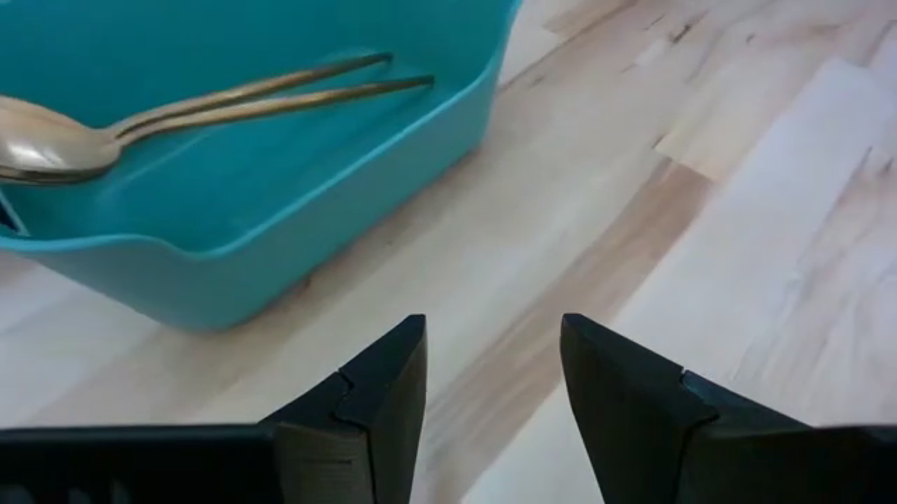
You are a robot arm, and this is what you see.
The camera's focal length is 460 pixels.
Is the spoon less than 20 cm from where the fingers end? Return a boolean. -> true
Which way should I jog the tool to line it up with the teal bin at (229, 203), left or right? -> left
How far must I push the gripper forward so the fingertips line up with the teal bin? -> ~11.6 cm
